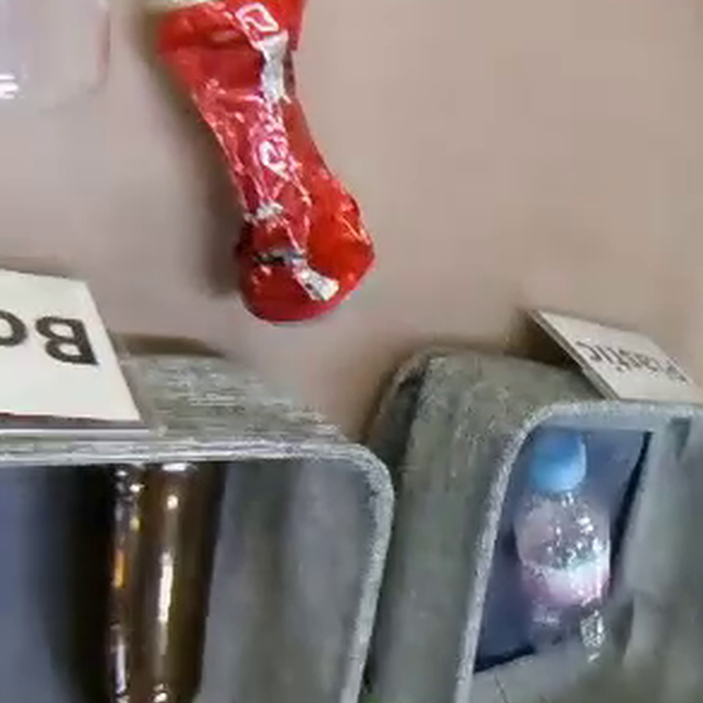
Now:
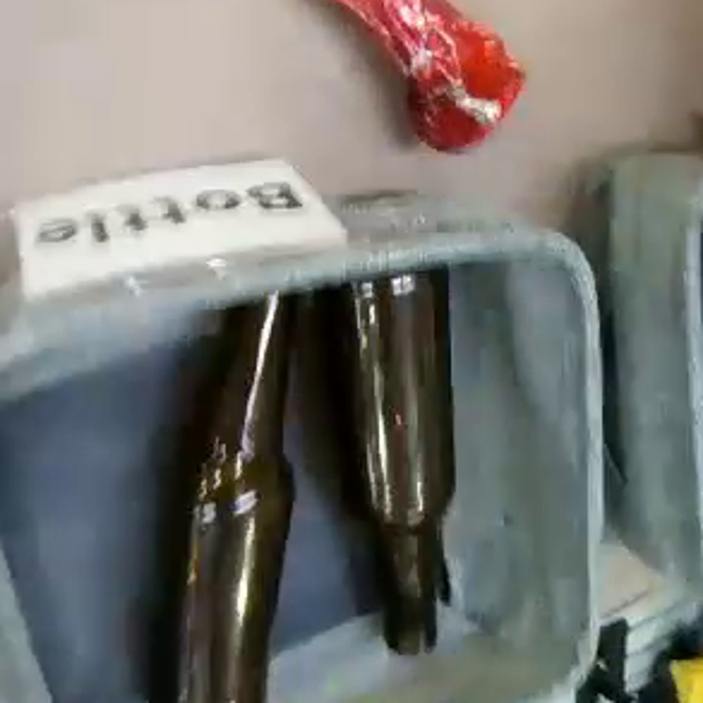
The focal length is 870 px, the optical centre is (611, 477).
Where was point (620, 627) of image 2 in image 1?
out of view
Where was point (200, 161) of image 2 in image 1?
out of view
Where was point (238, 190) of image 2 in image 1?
[26, 319]
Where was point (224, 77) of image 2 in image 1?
[48, 162]
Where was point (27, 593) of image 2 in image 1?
out of view
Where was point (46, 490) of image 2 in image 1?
out of view
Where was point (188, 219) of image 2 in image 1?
out of view
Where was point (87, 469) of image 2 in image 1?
out of view
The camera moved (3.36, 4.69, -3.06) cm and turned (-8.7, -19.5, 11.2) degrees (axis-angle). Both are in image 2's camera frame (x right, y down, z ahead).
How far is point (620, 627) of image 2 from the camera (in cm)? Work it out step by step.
Same point in image 1: out of view, so can't triangulate
Depth by eye ≈ 78.6 cm
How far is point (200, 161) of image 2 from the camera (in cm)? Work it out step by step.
Same point in image 1: out of view, so can't triangulate
Depth by eye ≈ 29.8 cm
